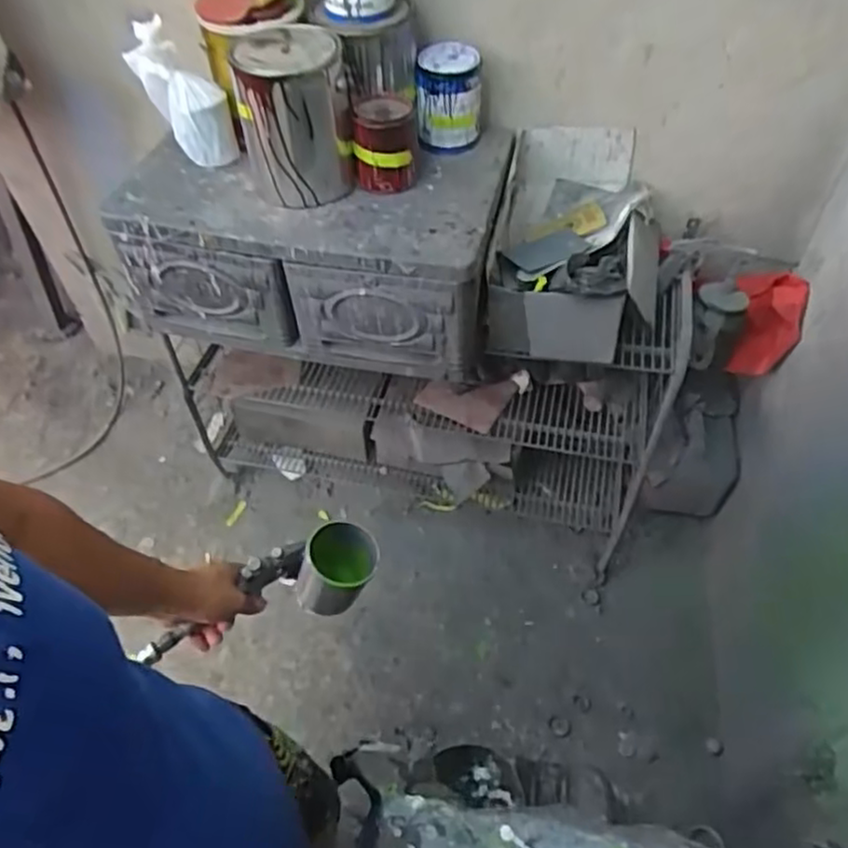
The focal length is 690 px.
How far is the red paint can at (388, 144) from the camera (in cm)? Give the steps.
Edges: (385, 94), (386, 194)
Actual span ≈ 15.5 cm
Span in pixels = sqrt((386 - 385)^2 + (194 - 94)^2) = 100 px
Depth = focal length * actual span / span in pixels = 690 * 15.5 / 100 = 107.0 cm
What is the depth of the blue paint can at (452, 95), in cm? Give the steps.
Edges: (448, 40), (448, 151)
Actual span ≈ 18.2 cm
Span in pixels = 151 - 40 = 111 px
Depth = focal length * actual span / span in pixels = 690 * 18.2 / 111 = 113.1 cm
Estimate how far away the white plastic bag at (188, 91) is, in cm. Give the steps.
Edges: (137, 21), (229, 164)
Actual span ≈ 26.8 cm
Span in pixels = sqrt((229 - 137)^2 + (164 - 21)^2) = 170 px
Depth = focal length * actual span / span in pixels = 690 * 26.8 / 170 = 108.8 cm
